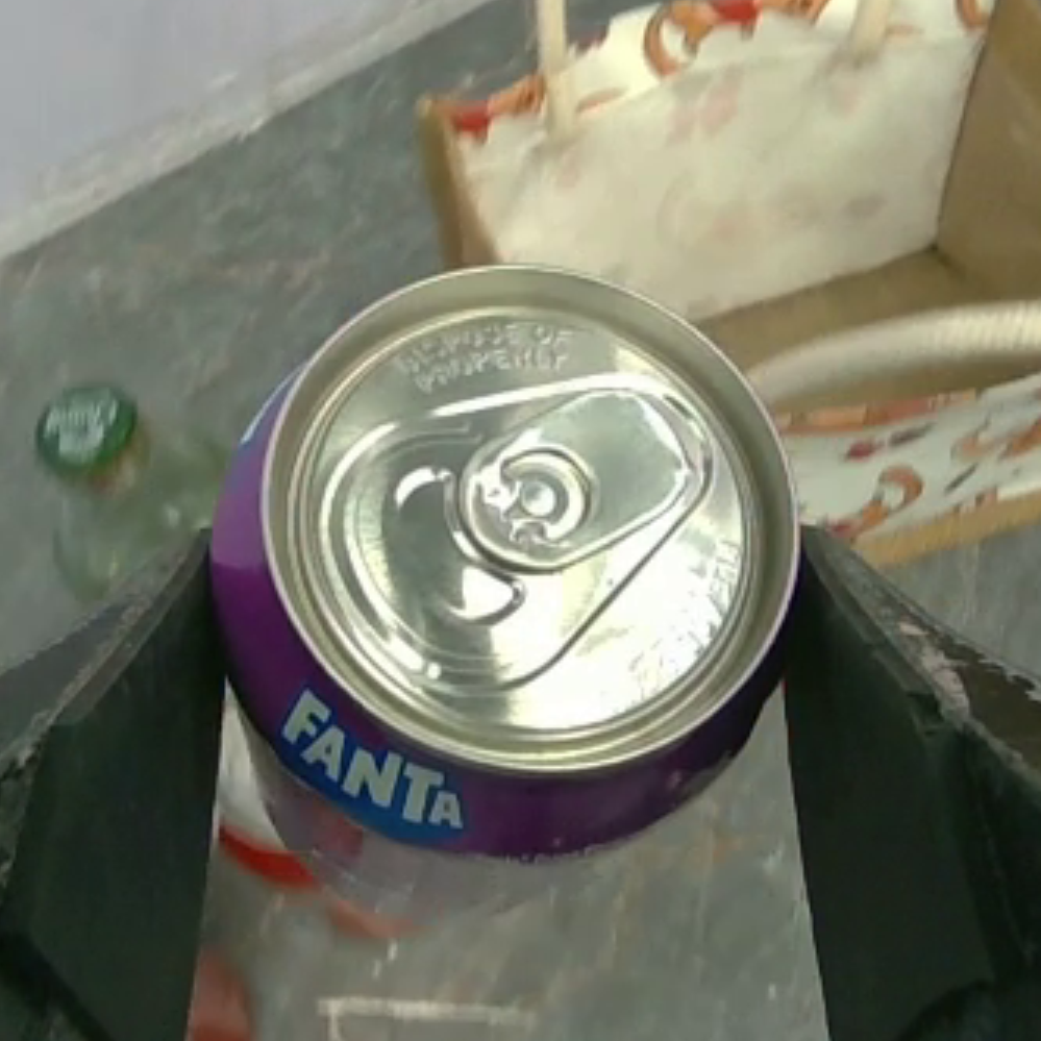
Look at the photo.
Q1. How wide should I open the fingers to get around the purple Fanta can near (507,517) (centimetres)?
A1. About 5.9cm.

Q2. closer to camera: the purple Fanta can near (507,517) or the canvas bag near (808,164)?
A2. The purple Fanta can.

